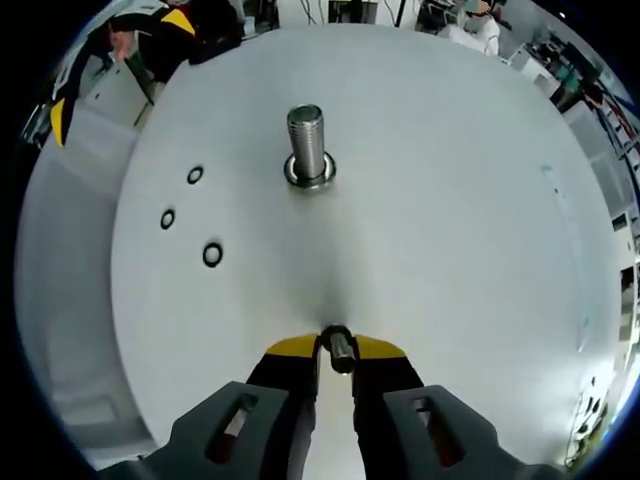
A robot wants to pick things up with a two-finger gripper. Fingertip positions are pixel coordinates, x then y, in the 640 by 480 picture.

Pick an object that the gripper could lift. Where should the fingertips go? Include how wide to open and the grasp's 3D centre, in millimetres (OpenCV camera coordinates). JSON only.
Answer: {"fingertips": [[274, 161], [342, 141]], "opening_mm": 43, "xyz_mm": [-11, -57, 120]}

